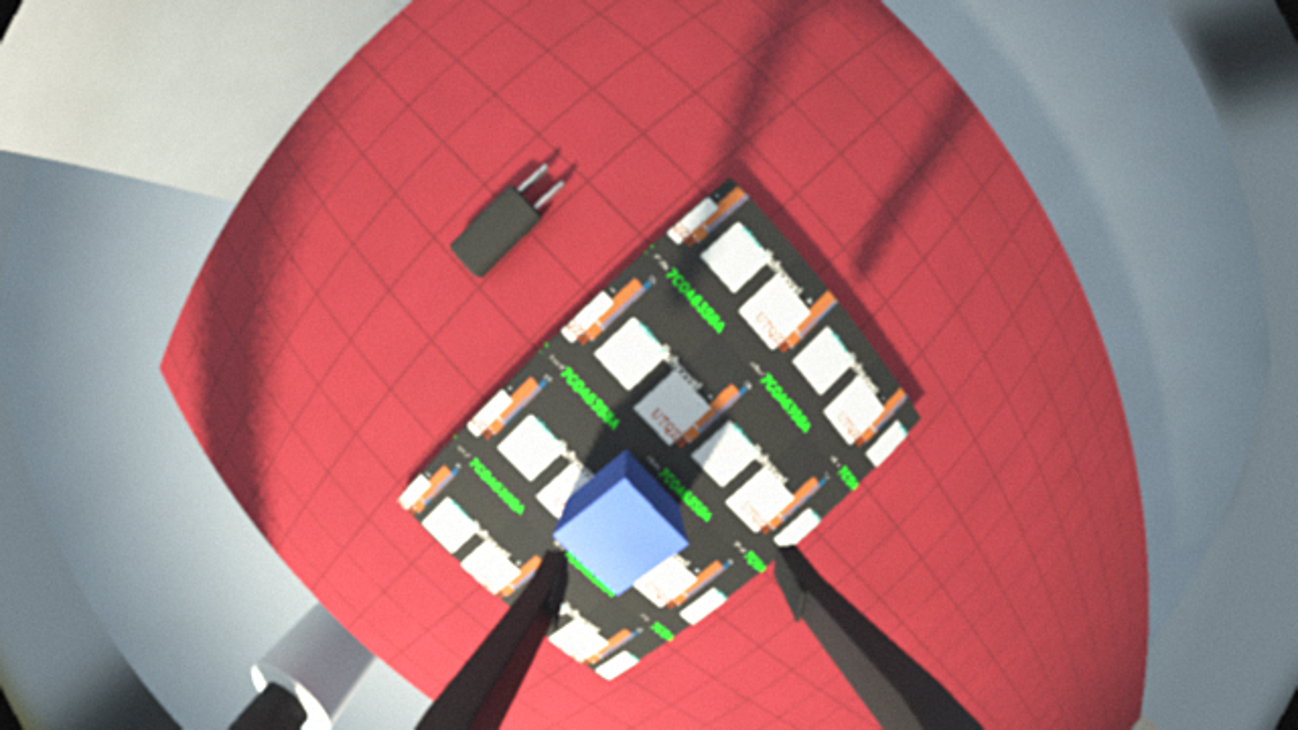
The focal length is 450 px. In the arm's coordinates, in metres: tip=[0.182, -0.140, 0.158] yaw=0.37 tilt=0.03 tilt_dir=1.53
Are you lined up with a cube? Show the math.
Cube: at (621, 524)
Going straight down, the gripper lands at: (660, 484)
Error right in the image ≈ -0.019 m
Error up in the image ≈ -0.002 m
Image right, in the arm's axes = (cos(yaw), sin(yaw)) = (cos(0.37), sin(0.37)) = (0.932, 0.362)
Image up, in the arm's axes = (-sin(yaw), cos(yaw)) = (-0.362, 0.932)
Move = error right * image right + error up * image up = -0.019 * (0.932, 0.362) + (-0.002) * (-0.362, 0.932) = (-0.017, -0.009) m
Goal = tip + move = (0.182, -0.140) + (-0.017, -0.009) = (0.165, -0.149) m
Length of the move = sqrt((-0.017)^2 + (-0.009)^2) = 0.019 m
Lined up (within 0.02 m)? 0.019 < 0.02, so yes
